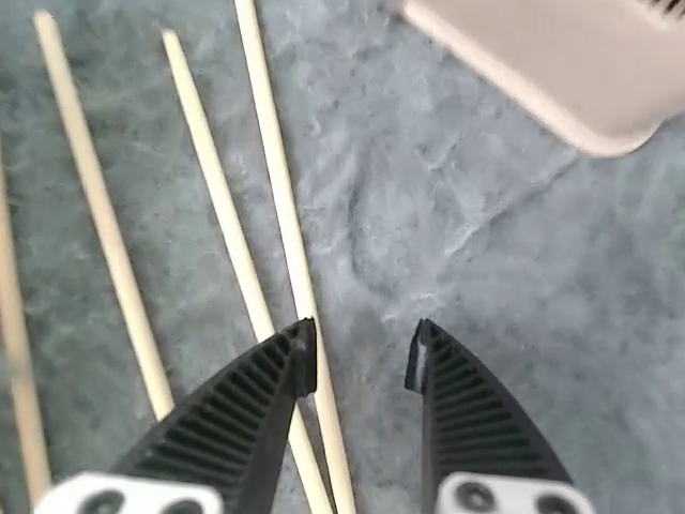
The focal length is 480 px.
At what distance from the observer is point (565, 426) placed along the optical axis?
0.150 meters

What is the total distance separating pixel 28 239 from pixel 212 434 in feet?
0.331

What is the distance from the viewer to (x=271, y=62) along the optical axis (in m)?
0.155

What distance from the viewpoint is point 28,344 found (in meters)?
0.147

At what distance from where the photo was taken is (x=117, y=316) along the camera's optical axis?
148mm

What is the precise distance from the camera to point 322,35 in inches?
6.12

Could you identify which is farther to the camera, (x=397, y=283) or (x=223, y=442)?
(x=397, y=283)

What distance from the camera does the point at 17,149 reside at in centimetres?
15.1

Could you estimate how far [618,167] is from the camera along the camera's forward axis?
0.155 metres

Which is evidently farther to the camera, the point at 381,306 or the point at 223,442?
the point at 381,306

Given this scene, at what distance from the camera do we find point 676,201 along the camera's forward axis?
155 mm

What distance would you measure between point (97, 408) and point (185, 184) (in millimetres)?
72

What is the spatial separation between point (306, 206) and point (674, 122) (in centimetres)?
12.1

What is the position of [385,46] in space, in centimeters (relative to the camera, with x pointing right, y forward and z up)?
(1.6, 15.6, 6.6)

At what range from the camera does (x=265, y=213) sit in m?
0.151

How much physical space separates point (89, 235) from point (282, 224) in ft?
0.194

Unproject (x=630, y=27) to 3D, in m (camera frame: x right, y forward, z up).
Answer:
(0.066, 0.109, 0.051)

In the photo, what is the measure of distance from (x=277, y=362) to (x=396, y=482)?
0.065m

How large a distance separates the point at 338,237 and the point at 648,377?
0.106 metres

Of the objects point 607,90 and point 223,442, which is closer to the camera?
point 223,442

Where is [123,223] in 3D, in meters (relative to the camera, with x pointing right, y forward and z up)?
(-0.066, 0.150, 0.009)
